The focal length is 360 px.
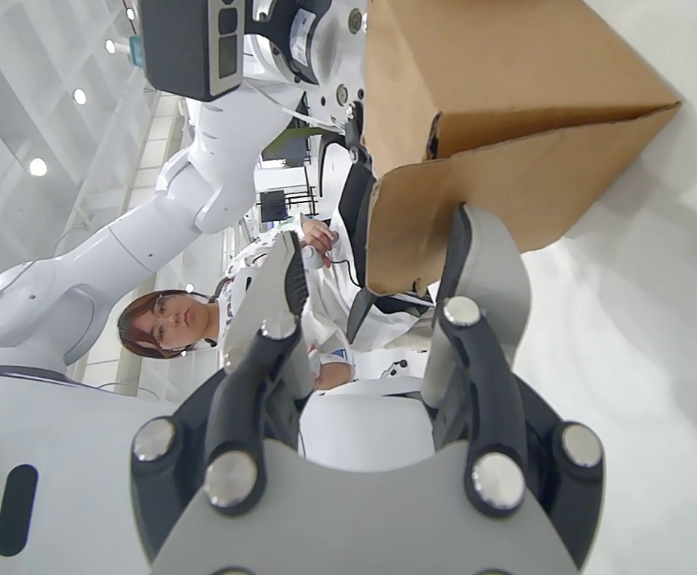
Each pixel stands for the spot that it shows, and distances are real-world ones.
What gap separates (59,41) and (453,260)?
6.473 metres

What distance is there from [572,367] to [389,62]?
0.167 metres

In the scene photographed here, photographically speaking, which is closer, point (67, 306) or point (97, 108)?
point (67, 306)

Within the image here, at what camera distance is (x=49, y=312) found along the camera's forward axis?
48.0 centimetres

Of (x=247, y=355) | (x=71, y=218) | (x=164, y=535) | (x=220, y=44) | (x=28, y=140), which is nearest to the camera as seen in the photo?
(x=164, y=535)

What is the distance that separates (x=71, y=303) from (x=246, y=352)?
0.539 metres

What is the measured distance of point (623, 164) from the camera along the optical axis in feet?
0.351

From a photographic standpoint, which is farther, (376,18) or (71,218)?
(71,218)

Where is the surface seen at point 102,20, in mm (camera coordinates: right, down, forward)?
(-3730, -3927, 4862)

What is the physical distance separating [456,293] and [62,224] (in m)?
5.988

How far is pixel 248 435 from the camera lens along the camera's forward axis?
0.071 meters

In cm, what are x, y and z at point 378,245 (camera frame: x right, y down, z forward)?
(1.1, -1.5, 12.3)

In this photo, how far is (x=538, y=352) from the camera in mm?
202

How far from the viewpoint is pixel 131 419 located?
0.418 meters

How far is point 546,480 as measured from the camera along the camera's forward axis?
0.067 meters

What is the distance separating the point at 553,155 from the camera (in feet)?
0.316

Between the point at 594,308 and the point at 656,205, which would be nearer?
the point at 656,205

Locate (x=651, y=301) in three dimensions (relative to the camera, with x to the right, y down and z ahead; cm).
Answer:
(11.0, 0.6, 11.6)

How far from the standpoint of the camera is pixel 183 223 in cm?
50.8

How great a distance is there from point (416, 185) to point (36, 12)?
6.280 metres

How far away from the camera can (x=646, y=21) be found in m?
0.086

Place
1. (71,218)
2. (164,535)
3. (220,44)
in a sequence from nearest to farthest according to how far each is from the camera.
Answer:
(164,535)
(220,44)
(71,218)

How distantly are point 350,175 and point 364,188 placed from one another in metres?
0.061
